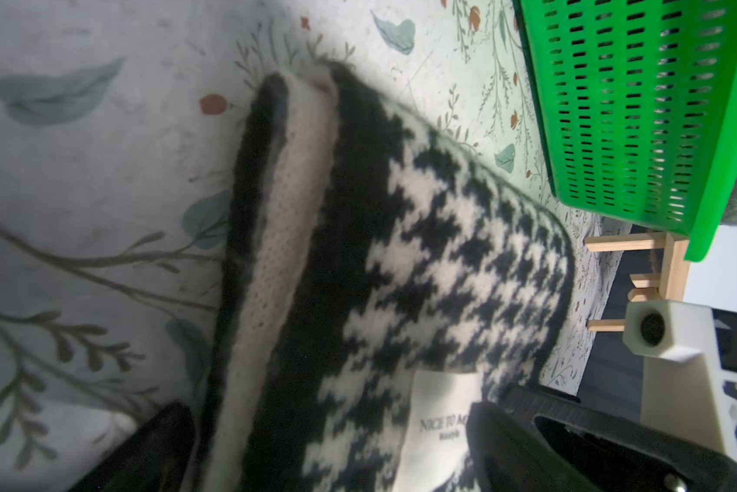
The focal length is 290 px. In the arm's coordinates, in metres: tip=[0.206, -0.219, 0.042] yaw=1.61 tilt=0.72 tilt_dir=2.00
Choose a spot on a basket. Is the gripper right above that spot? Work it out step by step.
Basket: pixel (634, 62)
Where the gripper would land: (326, 415)
Gap right in the picture ≈ 0.185 m
Gap up in the picture ≈ 0.128 m
Picture right, in the arm's axes = (cos(yaw), sin(yaw)) = (cos(1.61), sin(1.61)) = (-0.039, 0.999)
Picture up, in the arm's axes = (-sin(yaw), cos(yaw)) = (-0.999, -0.039)
Move = gap right · picture right + gap up · picture up = 0.185 · (-0.039, 0.999) + 0.128 · (-0.999, -0.039) = (-0.135, 0.180) m
Target = tip + move = (0.206, -0.219) + (-0.135, 0.180) = (0.071, -0.039) m
Length of the move = √((-0.135)² + 0.180²) = 0.225 m
Lined up (within 0.02 m)? 0.225 ≥ 0.02, so no
